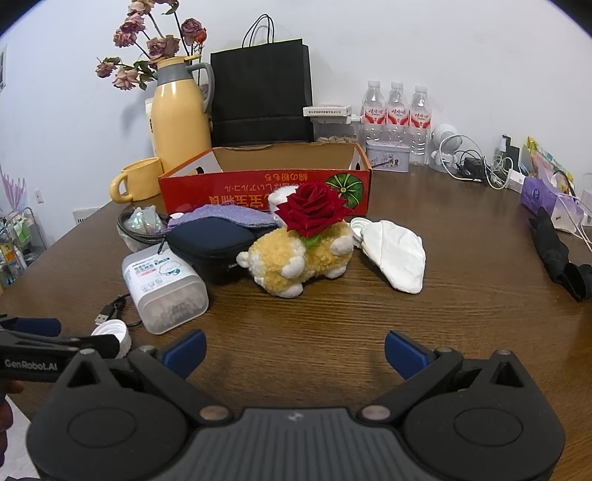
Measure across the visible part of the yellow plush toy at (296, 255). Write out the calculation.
Real span: about 10.0 cm
Opposite edges: (268, 291), (342, 199)
Span in pixels = sqrt((342 - 268)^2 + (291 - 199)^2) = 118 px
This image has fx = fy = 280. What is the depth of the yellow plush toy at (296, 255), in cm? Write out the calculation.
Distance = focal length * real span / span in pixels = 280 * 10.0 / 118 = 23.7 cm
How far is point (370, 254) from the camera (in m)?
0.26
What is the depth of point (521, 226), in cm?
36.4
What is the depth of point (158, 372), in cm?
7.0
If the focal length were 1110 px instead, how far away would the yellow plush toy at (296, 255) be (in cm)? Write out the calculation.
Distance = focal length * real span / span in pixels = 1110 * 10.0 / 118 = 94.1 cm
